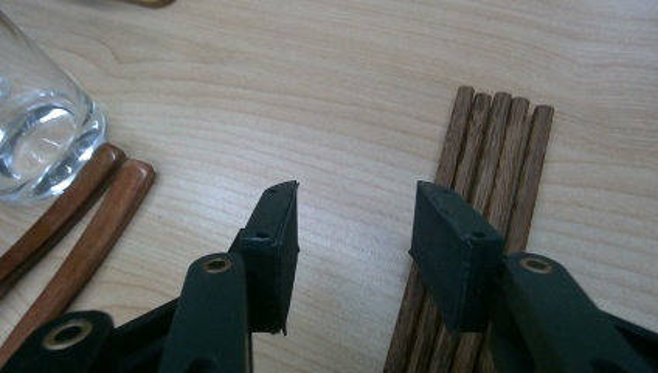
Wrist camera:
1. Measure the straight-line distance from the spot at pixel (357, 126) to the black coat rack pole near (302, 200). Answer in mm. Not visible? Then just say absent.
absent
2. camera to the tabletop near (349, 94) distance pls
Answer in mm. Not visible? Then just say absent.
~165 mm
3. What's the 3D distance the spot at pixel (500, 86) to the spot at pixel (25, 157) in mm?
~236 mm
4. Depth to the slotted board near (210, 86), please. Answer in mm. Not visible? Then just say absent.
absent
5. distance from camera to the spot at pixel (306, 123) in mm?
~161 mm
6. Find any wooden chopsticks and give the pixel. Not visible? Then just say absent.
(495, 146)
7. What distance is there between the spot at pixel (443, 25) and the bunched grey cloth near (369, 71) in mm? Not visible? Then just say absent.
absent
